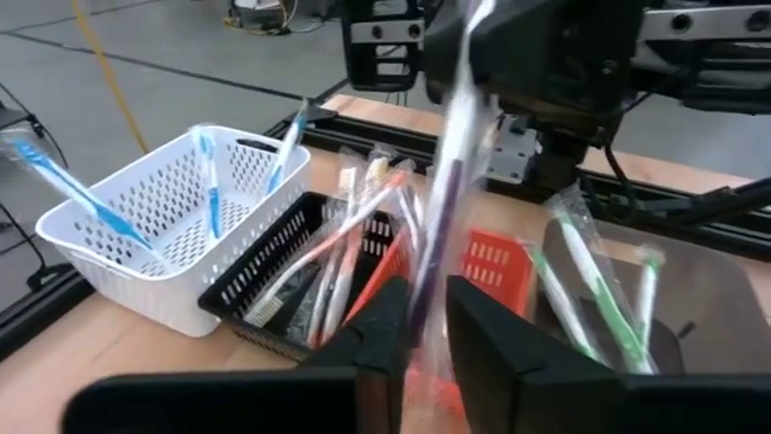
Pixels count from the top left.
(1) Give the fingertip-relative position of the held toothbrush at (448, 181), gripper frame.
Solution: Right: 0.006 meters, up: 0.030 meters, forward: 0.004 meters.
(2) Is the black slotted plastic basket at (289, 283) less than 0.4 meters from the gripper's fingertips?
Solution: Yes.
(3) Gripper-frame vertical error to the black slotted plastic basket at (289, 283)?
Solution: Down: 0.104 meters.
